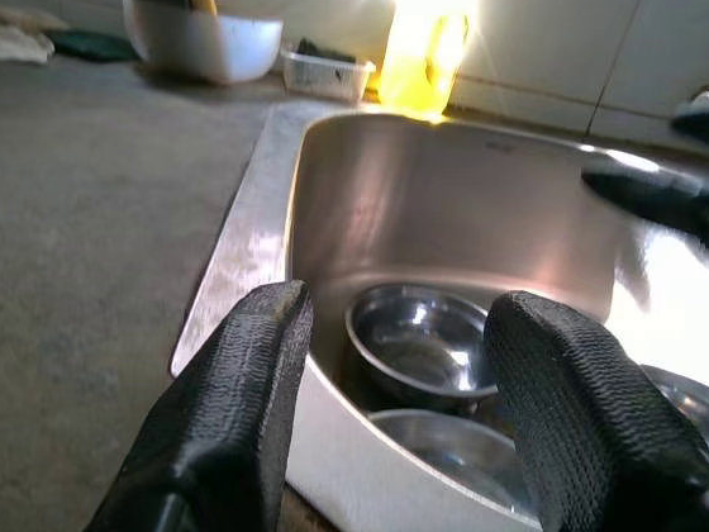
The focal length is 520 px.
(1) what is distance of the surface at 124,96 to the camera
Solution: 36.7 cm.
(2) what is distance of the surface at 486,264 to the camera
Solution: 58.6 cm.
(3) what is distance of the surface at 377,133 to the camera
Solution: 49.3 cm.
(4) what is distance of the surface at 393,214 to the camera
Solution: 53.8 cm.
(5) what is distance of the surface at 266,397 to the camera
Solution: 6.4 cm.
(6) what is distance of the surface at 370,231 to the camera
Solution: 52.8 cm.
